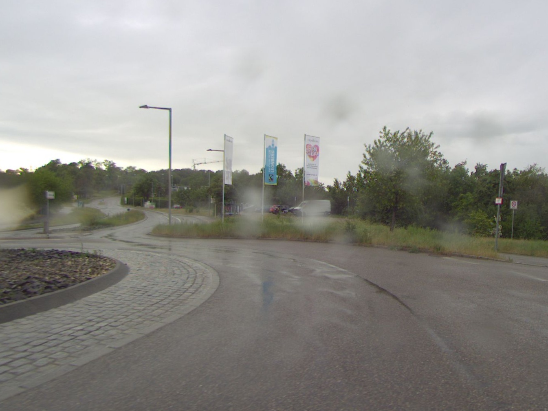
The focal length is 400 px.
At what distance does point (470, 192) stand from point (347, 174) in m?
20.7

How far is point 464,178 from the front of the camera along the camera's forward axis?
171ft

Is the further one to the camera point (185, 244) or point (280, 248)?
point (185, 244)

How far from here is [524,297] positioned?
258 inches

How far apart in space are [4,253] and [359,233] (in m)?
12.2

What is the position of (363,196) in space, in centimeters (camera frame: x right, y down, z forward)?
(1037, -100, 4538)

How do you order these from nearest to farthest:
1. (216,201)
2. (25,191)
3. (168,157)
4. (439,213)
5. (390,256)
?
(390,256) < (168,157) < (439,213) < (25,191) < (216,201)

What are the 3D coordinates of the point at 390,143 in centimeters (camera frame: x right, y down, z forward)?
(766, -395, 2582)

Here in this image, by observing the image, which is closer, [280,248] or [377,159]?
[280,248]

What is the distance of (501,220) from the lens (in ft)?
132

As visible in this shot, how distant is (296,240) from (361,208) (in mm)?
30842

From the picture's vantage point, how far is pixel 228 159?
36238mm

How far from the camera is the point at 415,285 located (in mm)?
7477

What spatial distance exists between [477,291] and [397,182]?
21.7m

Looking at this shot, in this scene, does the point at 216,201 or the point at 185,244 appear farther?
the point at 216,201

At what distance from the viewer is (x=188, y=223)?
81.3 feet

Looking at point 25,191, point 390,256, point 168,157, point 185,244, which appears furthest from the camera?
point 25,191

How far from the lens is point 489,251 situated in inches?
509

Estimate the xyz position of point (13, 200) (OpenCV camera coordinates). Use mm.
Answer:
(-32981, -599, 54923)

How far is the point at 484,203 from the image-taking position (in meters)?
43.7

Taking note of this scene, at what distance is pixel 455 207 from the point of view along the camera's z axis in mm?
48720

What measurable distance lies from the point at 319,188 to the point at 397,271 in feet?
196

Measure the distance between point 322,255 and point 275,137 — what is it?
24.6m
